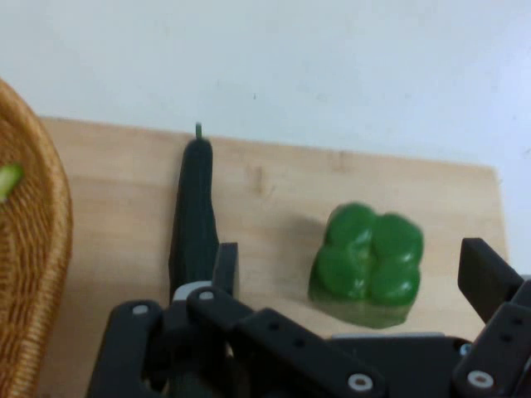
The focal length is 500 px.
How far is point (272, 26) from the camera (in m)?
0.441
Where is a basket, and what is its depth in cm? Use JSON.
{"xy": [36, 215], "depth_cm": 32.1}
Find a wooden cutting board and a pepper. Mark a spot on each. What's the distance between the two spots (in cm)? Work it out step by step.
Wooden cutting board: at (277, 192), depth ≈ 36.9 cm
Pepper: at (366, 273), depth ≈ 27.4 cm
Gap in the image plane ≈ 6.5 cm
Depth gap = 36.9 − 27.4 = 9.5 cm
Distance = √(gap in the image plane² + depth gap²) = √(6.5² + 9.5²) = 11.5 cm
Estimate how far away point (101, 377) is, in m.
0.103
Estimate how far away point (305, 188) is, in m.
0.374
